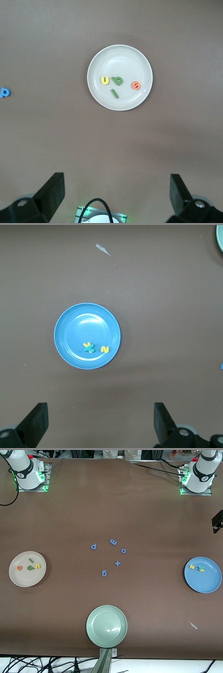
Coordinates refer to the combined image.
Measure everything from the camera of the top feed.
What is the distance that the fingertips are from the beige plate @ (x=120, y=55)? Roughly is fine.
About 447 millimetres
